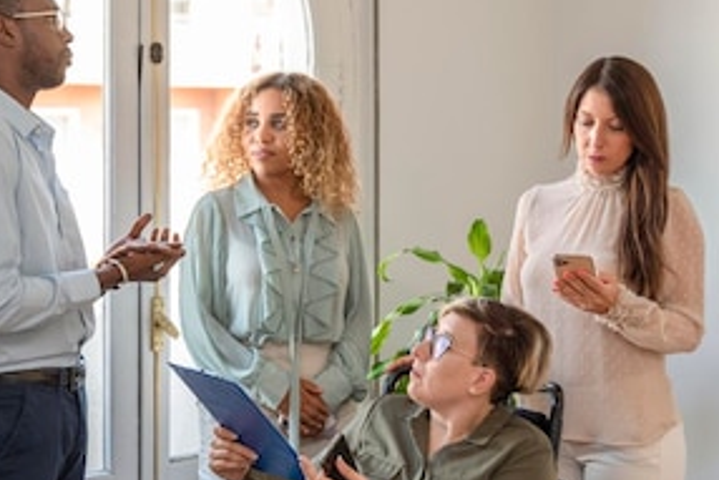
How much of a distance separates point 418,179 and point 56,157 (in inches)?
45.0

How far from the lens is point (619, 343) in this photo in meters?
3.30

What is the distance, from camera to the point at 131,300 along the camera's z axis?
136 inches

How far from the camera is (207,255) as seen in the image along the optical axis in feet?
11.0

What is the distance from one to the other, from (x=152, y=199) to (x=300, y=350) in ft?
1.56

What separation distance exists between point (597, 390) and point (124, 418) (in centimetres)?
103

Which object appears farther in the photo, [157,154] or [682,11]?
[682,11]

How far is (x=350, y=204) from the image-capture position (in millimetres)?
3485

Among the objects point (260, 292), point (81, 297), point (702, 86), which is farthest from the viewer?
point (702, 86)

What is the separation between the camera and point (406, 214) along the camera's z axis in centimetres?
412

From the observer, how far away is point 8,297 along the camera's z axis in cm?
271

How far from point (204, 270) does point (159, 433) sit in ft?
1.40

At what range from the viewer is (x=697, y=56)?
4199 millimetres

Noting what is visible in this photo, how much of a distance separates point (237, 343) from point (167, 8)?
771mm

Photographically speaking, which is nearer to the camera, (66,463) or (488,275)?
(66,463)

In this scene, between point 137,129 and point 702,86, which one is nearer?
point 137,129

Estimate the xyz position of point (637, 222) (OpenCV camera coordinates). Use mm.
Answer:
(579, -36, 3294)

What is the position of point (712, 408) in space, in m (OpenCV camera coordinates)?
(0.93, 0.44, 4.14)

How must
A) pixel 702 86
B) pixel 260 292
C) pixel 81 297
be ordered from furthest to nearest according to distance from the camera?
pixel 702 86, pixel 260 292, pixel 81 297

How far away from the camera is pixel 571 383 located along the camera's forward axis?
3348 mm

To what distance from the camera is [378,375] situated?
346 cm

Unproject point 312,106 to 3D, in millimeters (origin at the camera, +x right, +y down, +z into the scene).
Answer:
(-101, -287, 3379)

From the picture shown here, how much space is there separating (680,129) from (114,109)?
1.62 meters
